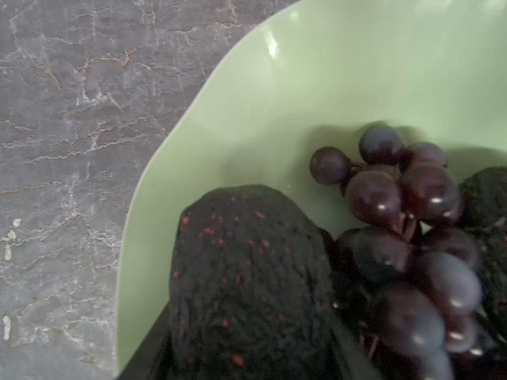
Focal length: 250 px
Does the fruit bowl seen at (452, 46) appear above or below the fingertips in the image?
above

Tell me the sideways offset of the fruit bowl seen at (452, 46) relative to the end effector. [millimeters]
right by 78

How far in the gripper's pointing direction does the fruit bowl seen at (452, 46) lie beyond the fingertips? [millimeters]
38

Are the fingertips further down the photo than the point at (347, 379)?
no

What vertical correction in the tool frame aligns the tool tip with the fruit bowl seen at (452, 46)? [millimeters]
up by 84

